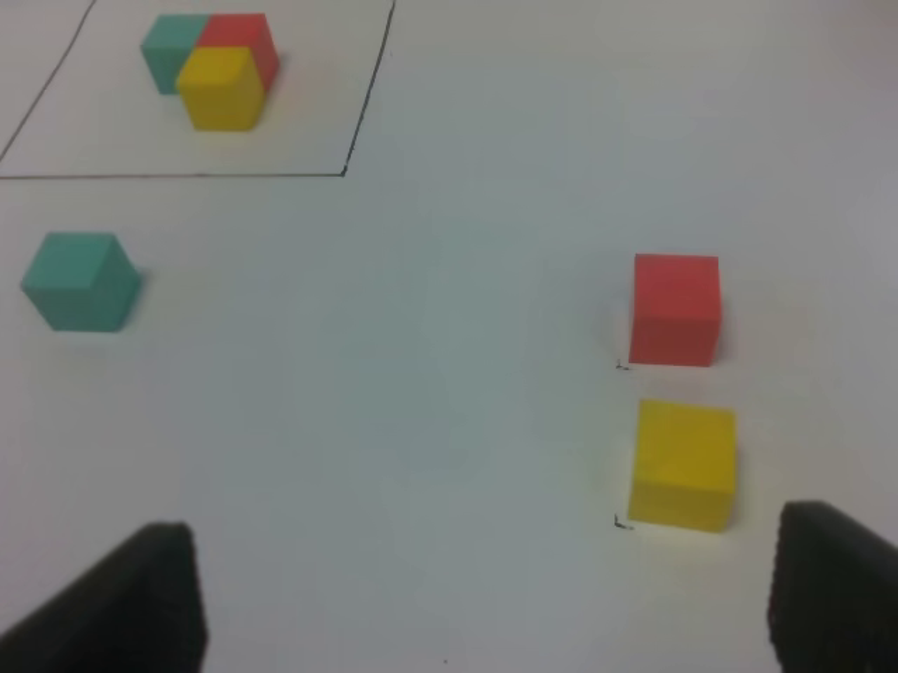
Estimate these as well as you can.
1. how far is the yellow cube at [684, 464] in front of gripper along the direction its pointing
About 7.2 in, forward only.
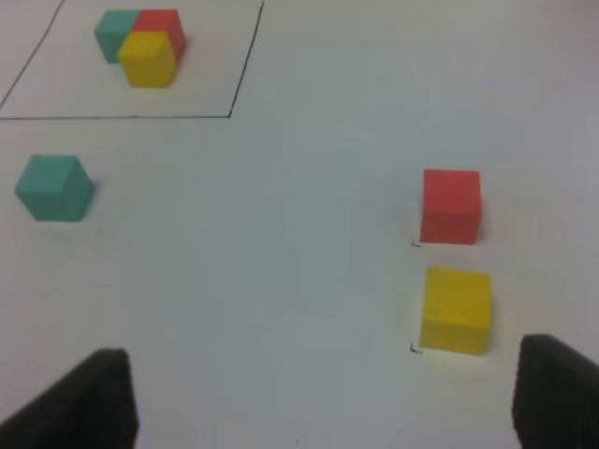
2. how far is the yellow cube at [456, 310] in front of gripper along the direction its pointing
About 7.2 in, forward only.
